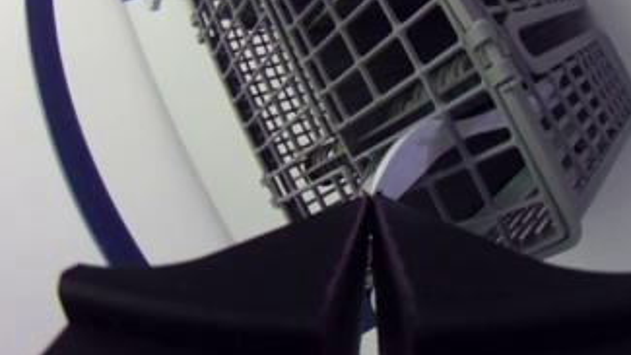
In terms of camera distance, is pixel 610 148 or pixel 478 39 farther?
pixel 610 148

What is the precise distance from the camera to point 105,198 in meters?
0.115

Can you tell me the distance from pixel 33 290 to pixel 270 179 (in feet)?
1.719

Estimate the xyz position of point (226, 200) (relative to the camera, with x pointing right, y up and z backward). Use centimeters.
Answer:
(-13.0, -3.6, -63.4)

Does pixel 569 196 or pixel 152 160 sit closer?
pixel 569 196

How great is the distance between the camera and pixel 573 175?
0.113 m

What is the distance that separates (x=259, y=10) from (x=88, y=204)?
10.9 centimetres

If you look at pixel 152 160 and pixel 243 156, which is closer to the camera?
pixel 243 156

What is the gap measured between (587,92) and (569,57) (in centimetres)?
1.5

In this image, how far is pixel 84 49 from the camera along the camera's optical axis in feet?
2.315

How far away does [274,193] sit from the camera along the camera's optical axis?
0.721 ft

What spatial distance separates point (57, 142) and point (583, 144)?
161mm

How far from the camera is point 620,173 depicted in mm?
192

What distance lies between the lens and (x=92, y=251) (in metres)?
0.593

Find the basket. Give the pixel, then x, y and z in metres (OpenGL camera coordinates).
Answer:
(505, 4), at (0.061, 0.054, -0.124)

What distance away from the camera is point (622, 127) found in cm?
14.5

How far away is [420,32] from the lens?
123mm

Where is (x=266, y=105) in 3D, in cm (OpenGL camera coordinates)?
(-2.3, 3.3, -20.0)
